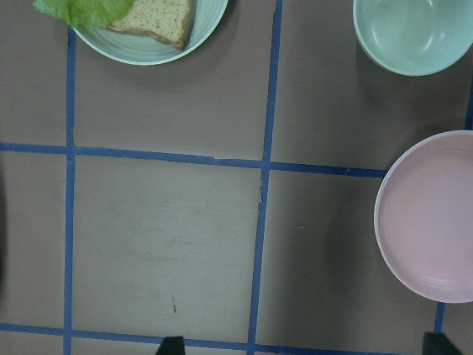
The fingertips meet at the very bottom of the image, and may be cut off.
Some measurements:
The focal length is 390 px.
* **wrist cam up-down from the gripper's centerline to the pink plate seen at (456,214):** Up: 0.7 centimeters
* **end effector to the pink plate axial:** 33.1 centimeters
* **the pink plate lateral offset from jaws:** Right: 21.7 centimeters
